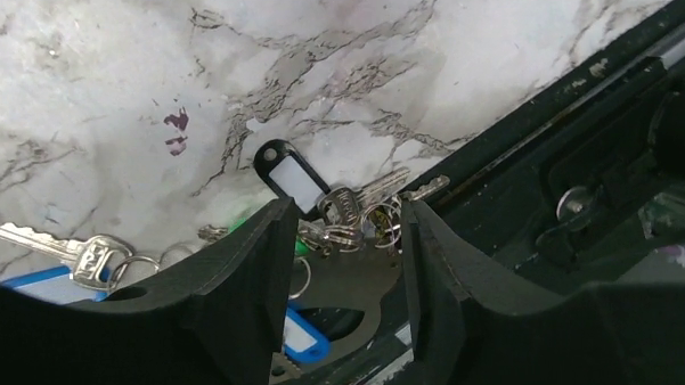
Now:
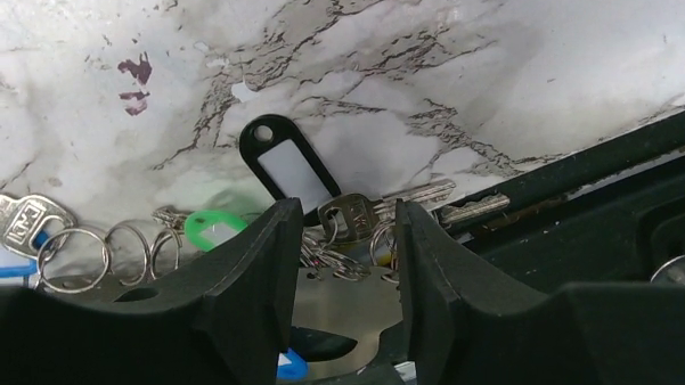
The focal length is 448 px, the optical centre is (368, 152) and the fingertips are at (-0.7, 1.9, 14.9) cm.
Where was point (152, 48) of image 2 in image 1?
[188, 103]
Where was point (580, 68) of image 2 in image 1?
[472, 72]
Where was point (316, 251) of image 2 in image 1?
[321, 235]
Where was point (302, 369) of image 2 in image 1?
[326, 348]
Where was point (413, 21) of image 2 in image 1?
[361, 58]
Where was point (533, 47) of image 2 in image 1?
[440, 63]
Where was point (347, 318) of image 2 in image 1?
[353, 290]
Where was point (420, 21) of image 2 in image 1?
[366, 57]
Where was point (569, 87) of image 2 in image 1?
[468, 85]
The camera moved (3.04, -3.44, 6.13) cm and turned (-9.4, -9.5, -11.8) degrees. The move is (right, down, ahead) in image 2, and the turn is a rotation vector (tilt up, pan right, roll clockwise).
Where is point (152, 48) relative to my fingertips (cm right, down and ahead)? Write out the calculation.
Match in image 1: (188, 103)
Lens distortion: small
Without the rotation = (188, 103) rotated by (9.4, 9.5, 11.8) degrees = (285, 3)
Shift in x = 285 - 152 = 133 px
Pixels from centre = 285 - 368 = -83 px
Depth = (focal length * move right - pixels from centre * move ahead) / shift = (448 * 3.04 - (-83) * 6.13) / 133 = (1361.92 - (-508.79)) / 133 = 1870.71 / 133 = 14.1 cm
Right of the camera = (x - centre x) * depth / focal length = (152 - 368) * 14.1 / 448 = -6.8 cm
Down from the camera = (y - centre y) * depth / focal length = (48 - 152) * 14.1 / 448 = -3.3 cm
From the fingertips = (right, down, depth) - fingertips = (-6.8, -3.3, 14.1) - (-0.7, 1.9, 14.9) = (-6.1, -5.2, -0.8) cm
Between the fingers? no
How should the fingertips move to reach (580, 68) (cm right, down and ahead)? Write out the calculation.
Match in image 1: (472, 72)
Lens distortion: small
Without the rotation = (472, 72) rotated by (9.4, 9.5, 11.8) degrees = (584, 20)
Shift in y = 20 - 68 = -48 px
Pixels from centre = 20 - 152 = -132 px
Depth = (focal length * move down - pixels from centre * move ahead) / shift = (448 * (-3.44) - (-132) * 6.13) / (-48) = (-1541.12 - (-809.16)) / (-48) = -731.96 / (-48) = 15.2 cm
Right of the camera = (x - centre x) * depth / focal length = (580 - 368) * 15.2 / 448 = 7.2 cm
Down from the camera = (y - centre y) * depth / focal length = (68 - 152) * 15.2 / 448 = -2.9 cm
From the fingertips = (right, down, depth) - fingertips = (7.2, -2.9, 15.2) - (-0.7, 1.9, 14.9) = (7.9, -4.8, 0.3) cm
Between the fingers? no
